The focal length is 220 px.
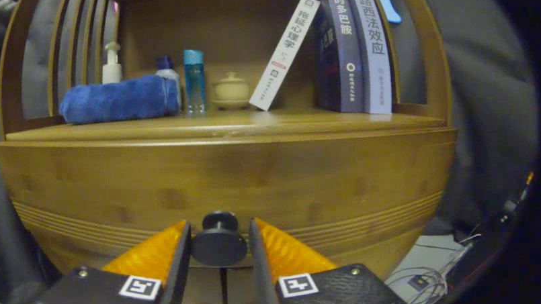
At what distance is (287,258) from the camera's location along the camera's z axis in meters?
0.101

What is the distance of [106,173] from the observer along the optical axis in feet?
0.453

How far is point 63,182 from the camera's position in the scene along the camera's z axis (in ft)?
0.429

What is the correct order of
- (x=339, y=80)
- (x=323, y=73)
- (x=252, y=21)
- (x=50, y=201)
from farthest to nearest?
(x=252, y=21)
(x=323, y=73)
(x=339, y=80)
(x=50, y=201)

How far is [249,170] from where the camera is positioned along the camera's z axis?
160mm

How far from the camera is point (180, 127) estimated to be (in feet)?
0.530

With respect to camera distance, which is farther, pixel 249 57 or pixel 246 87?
pixel 249 57

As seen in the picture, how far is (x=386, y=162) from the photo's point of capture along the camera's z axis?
18.6 centimetres

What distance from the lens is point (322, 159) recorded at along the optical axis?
0.558 ft

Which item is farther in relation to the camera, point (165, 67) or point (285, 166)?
point (165, 67)

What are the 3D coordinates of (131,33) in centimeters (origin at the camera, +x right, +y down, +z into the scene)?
(-33.6, -35.1, 39.8)

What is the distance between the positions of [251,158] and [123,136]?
10.4 cm

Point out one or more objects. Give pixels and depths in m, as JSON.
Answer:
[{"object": "drawer knob", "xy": [219, 239], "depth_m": 0.125}]

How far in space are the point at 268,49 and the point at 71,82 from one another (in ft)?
1.447

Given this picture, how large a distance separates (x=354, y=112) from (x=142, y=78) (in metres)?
0.310

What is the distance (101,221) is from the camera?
0.478ft

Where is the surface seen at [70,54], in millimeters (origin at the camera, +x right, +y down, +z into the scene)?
(-331, -194, 222)

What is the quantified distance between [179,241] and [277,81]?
0.300 metres
